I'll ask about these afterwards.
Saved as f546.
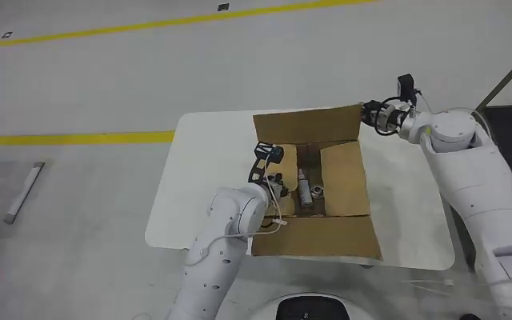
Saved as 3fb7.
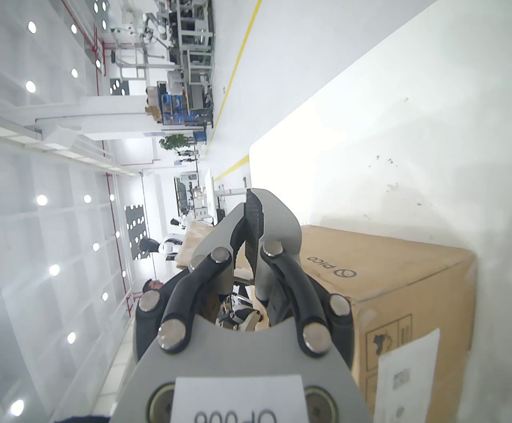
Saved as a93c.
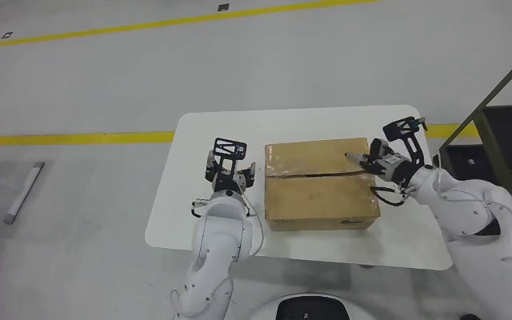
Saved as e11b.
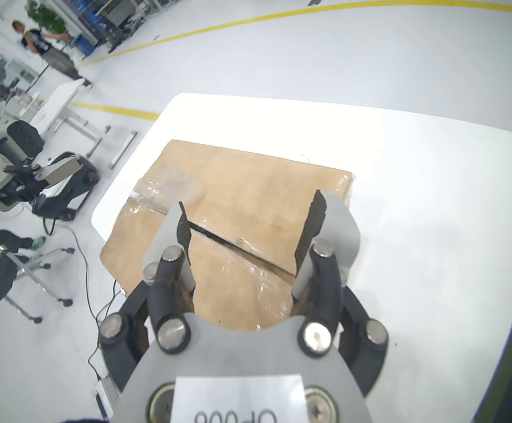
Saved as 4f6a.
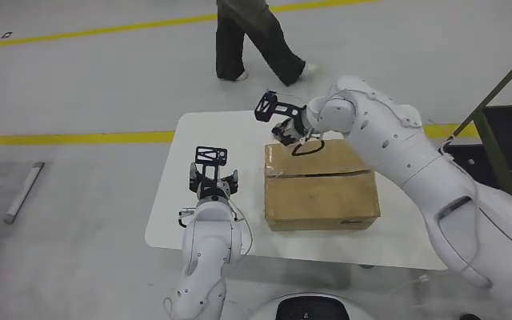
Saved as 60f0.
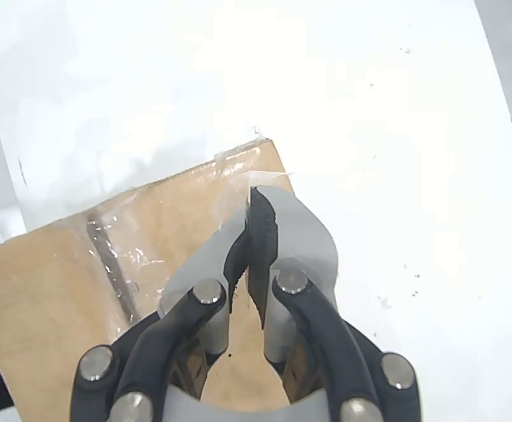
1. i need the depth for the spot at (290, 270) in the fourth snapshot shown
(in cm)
17.6
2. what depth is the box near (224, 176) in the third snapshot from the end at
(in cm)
26.1
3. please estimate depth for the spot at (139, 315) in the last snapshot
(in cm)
19.2
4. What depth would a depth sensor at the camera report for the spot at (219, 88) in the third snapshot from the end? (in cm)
171.9
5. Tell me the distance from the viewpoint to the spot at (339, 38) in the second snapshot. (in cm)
97.7
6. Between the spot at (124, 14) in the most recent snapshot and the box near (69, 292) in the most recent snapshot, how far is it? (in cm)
32.9
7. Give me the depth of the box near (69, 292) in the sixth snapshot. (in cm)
19.4
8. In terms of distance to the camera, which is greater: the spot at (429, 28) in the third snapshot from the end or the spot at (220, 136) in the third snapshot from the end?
spot at (429, 28) in the third snapshot from the end
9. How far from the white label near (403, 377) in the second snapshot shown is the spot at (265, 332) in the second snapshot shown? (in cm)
18.9
